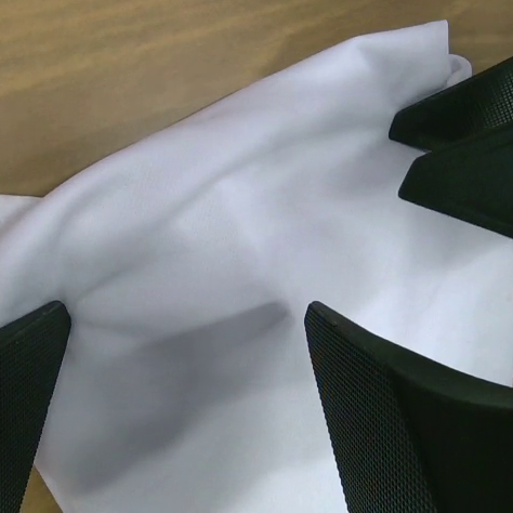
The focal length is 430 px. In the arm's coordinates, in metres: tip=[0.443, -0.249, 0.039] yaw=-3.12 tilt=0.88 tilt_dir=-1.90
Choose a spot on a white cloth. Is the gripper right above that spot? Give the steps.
White cloth: at (187, 250)
Spot straight below the gripper: (178, 309)
Offset right in the image ≈ 0.003 m
Offset up in the image ≈ 0.021 m
Image right, in the arm's axes = (cos(yaw), sin(yaw)) = (cos(-3.12), sin(-3.12)) = (-1.000, -0.022)
Image up, in the arm's axes = (-sin(yaw), cos(yaw)) = (0.022, -1.000)
Move = offset right × image right + offset up × image up = 0.003 × (-1.000, -0.022) + 0.021 × (0.022, -1.000) = (-0.003, -0.021) m
New position = tip + move = (0.443, -0.249) + (-0.003, -0.021) = (0.440, -0.270) m
Length of the move = √((-0.003)² + (-0.021)²) = 0.021 m
Lined up (within 0.02 m)? 0.021 ≥ 0.02, so no
